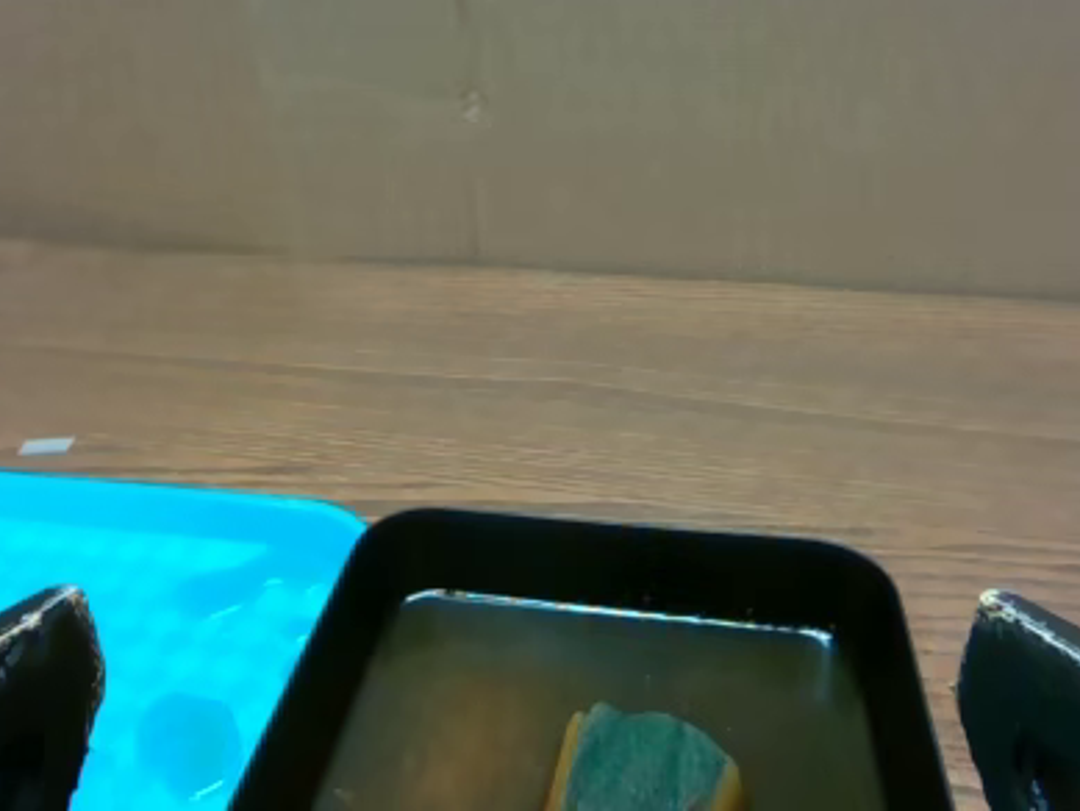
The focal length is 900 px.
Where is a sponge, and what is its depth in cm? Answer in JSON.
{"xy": [639, 765], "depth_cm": 25.3}
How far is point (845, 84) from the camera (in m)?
0.554
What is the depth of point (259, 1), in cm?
60.0
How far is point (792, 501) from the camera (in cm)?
40.5
